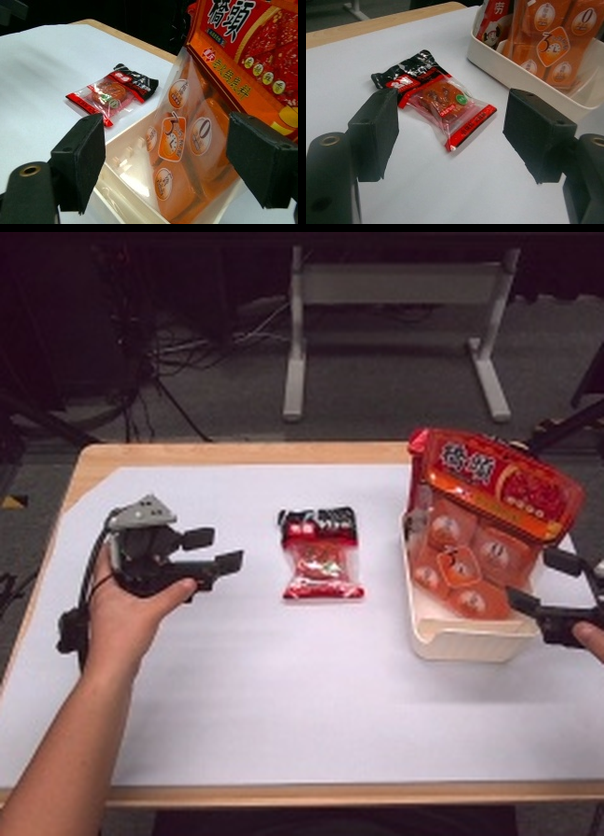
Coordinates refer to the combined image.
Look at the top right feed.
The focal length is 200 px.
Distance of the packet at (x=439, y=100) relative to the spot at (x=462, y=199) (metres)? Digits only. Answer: 0.123
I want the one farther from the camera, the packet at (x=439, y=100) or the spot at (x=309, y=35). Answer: spot at (x=309, y=35)
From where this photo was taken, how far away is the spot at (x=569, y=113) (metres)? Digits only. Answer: 0.298
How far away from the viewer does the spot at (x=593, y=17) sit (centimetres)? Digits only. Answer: 31.5
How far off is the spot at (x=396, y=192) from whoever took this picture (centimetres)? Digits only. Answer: 19.5
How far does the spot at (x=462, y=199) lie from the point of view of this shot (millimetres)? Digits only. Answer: 211
